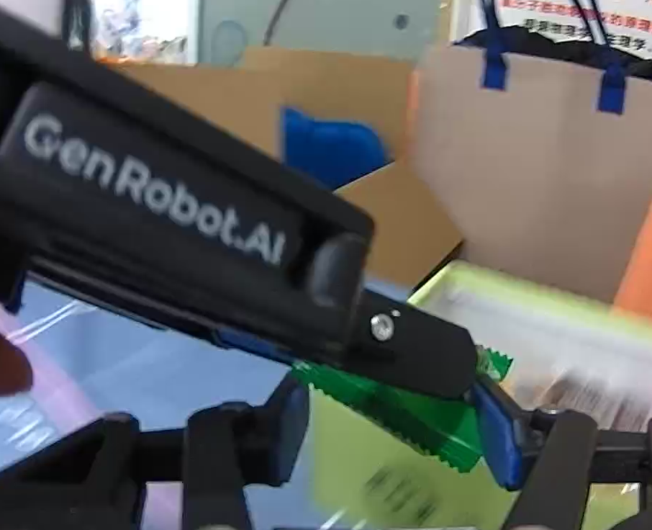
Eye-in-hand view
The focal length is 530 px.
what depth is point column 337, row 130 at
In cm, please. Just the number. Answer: 84.8
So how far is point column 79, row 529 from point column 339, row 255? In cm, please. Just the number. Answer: 5.3
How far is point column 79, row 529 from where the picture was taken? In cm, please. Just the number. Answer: 5.5
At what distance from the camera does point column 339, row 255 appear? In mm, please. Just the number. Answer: 80
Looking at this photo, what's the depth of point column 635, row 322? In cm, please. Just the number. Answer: 29.7
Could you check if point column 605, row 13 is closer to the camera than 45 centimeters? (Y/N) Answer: N
